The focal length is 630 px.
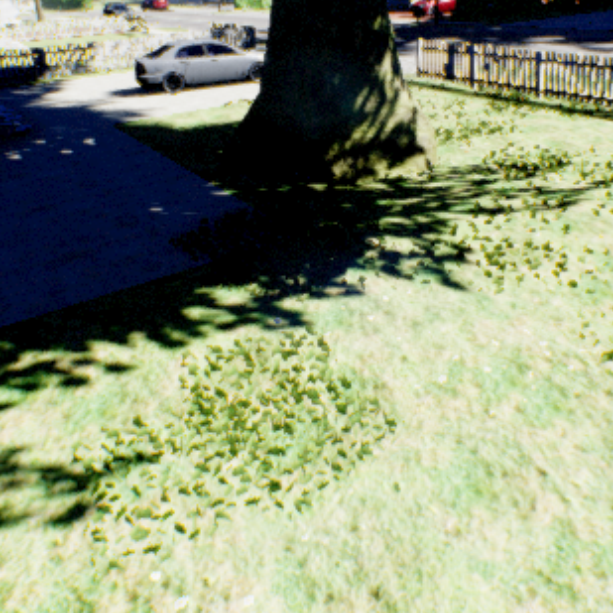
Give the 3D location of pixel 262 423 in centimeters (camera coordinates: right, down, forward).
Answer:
(-35, 93, 571)

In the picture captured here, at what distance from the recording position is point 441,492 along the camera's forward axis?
4.96 meters

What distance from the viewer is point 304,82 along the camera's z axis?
1069cm

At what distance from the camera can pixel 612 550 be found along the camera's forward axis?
14.4 ft

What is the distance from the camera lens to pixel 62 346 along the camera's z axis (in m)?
7.21

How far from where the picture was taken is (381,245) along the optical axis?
28.9 feet

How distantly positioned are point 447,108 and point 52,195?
9.87 meters

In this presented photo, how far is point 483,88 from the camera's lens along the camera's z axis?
18.1m

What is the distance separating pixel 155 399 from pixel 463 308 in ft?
11.0

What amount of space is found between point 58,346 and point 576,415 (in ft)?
17.2

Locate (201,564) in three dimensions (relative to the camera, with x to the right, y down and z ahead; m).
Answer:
(-0.67, 1.63, 4.67)

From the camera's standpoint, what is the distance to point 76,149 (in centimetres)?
1476

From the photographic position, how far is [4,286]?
8.62m

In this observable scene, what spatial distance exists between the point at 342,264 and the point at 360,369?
87.1 inches

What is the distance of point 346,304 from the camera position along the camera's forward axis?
7.46 metres

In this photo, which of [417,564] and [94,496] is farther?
[94,496]

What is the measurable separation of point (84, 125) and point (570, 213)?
43.2ft

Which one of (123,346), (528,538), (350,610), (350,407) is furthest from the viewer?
(123,346)

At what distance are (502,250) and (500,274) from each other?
0.70 m

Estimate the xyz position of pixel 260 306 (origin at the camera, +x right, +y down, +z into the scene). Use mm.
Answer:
(-512, -55, 7594)

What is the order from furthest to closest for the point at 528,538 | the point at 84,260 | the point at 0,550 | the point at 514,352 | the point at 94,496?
the point at 84,260
the point at 514,352
the point at 94,496
the point at 0,550
the point at 528,538

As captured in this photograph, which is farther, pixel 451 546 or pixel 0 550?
pixel 0 550

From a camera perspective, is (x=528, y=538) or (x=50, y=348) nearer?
(x=528, y=538)
